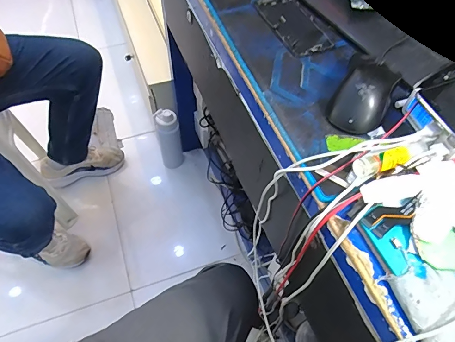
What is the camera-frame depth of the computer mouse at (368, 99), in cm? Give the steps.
Edges: (379, 63), (345, 132)
Real span across the view ≈ 9.5 cm
Apparent span = √((379 - 345)² + (132 - 63)²) = 77 px
Focal length ≈ 340 px
Depth = focal length × real span / apparent span = 340 × 9.5 / 77 = 41.9 cm
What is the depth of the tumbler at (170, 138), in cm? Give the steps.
Edges: (163, 109), (175, 168)
Real span across the view ≈ 21.5 cm
Apparent span = √((175 - 163)² + (168 - 109)²) = 60 px
Depth = focal length × real span / apparent span = 340 × 21.5 / 60 = 121.8 cm
